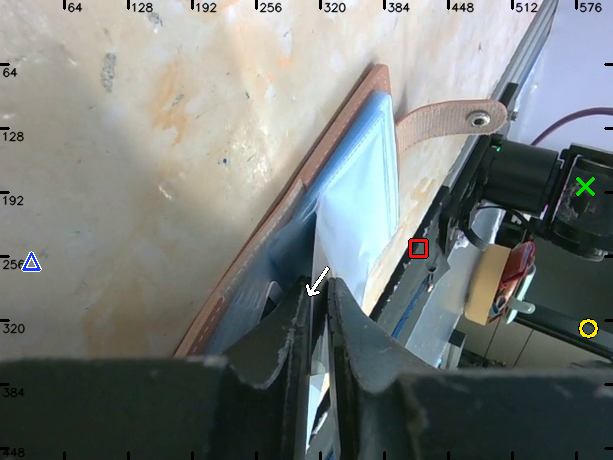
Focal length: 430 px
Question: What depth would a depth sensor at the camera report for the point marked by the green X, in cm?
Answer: 33.7 cm

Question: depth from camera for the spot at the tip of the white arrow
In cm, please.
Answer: 12.9 cm

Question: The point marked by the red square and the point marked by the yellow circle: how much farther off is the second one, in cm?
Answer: 373.4 cm

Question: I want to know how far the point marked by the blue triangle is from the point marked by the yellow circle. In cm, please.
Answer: 495.6 cm

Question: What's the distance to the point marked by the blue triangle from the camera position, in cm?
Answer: 7.2 cm

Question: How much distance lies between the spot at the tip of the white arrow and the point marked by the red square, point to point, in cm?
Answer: 20.7 cm

